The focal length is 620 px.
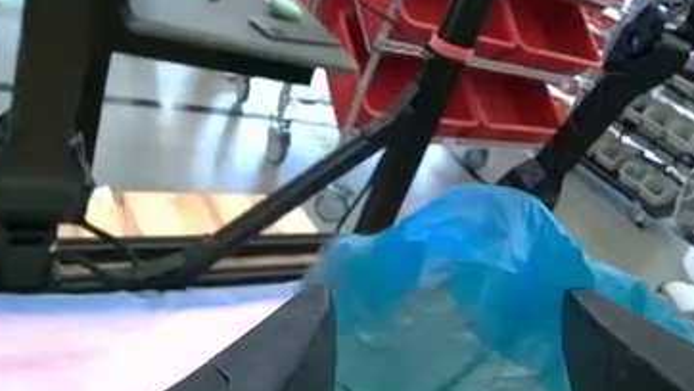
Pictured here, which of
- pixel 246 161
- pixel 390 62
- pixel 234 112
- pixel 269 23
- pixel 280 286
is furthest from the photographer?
pixel 234 112

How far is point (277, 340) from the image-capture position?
0.268 feet

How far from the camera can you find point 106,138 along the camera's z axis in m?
2.337

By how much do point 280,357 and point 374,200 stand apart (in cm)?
64.8

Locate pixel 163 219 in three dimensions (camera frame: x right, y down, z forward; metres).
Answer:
(-0.211, 0.028, 0.745)

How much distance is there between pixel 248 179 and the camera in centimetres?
241.3

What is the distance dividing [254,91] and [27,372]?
2.698 m

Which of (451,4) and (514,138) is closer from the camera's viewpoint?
(451,4)

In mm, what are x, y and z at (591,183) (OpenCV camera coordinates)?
(1420, -73, 3492)

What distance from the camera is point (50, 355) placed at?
1.742 feet

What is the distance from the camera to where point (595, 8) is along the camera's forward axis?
247.0 centimetres

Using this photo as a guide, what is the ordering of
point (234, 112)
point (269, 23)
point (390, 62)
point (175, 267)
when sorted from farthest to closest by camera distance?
point (234, 112), point (390, 62), point (269, 23), point (175, 267)

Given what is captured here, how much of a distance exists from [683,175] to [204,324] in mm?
3313

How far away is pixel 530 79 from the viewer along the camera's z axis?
2650mm

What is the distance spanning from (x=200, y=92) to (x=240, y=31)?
2.058 m

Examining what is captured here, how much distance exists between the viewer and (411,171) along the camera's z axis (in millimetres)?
703

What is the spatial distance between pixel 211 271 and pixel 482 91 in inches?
78.82

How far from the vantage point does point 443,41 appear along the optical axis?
2.042 feet

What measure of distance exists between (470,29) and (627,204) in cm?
310.0

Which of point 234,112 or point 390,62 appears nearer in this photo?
point 390,62

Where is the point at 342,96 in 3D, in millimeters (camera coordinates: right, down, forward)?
(-13, -367, 2338)

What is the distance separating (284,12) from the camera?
109.6 cm

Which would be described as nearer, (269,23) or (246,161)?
(269,23)
